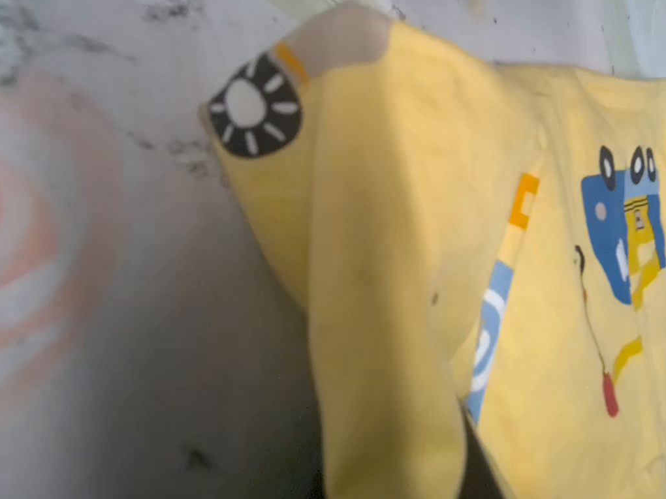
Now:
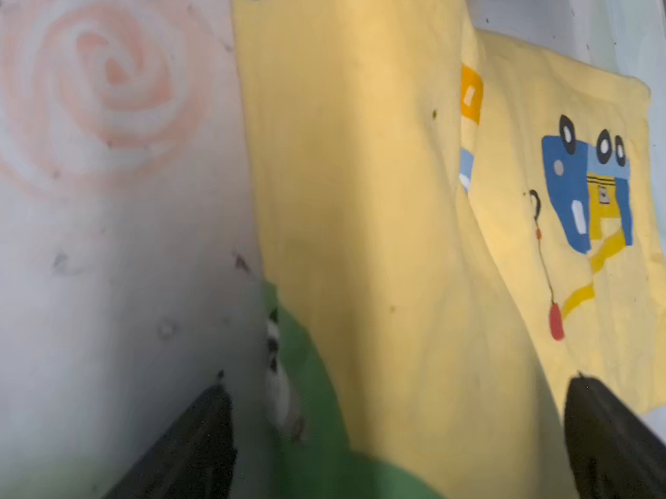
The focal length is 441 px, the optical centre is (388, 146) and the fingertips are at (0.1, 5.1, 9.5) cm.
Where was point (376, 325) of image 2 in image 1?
out of view
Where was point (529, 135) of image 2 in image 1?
[571, 182]
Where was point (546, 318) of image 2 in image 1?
[600, 396]
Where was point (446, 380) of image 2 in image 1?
out of view
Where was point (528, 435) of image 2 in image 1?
out of view
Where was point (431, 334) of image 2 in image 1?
out of view
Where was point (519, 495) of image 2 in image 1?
out of view
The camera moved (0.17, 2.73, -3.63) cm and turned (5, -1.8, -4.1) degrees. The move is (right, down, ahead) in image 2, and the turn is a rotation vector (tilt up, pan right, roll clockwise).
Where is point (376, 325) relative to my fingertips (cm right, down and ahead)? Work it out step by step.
Same point in image 1: out of view, so can't triangulate
Depth by eye ≈ 7.7 cm
Right of the camera ≈ -0.2 cm
Down from the camera ≈ 2.9 cm
From the fingertips = (right, down, depth) - fingertips = (-0.2, 2.9, 7.7) - (0.1, 5.1, 9.5) = (-0.3, -2.2, -1.8) cm
Between the fingers? no
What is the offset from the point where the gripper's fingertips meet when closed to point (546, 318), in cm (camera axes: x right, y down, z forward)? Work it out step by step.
Same point in image 1: (600, 396)
Lens distortion: small
Without the rotation = (600, 396) rotated by (-5, 1.8, 4.1) degrees = (609, 471)
Parallax in y = 471 - 318 = 153 px
Pixels from centre = 471 - 146 = 325 px
Depth = (focal length * move down - pixels from centre * move ahead) / parallax = (441 * 2.73 - 325 * (-3.63)) / 153 = (1203.93 - (-1179.75)) / 153 = 2383.68 / 153 = 15.6 cm
Right of the camera ≈ 5.6 cm
Down from the camera ≈ 5.7 cm
From the fingertips = (right, down, depth) - fingertips = (5.6, 5.7, 15.6) - (0.1, 5.1, 9.5) = (5.5, 0.6, 6.1) cm
Between the fingers? no
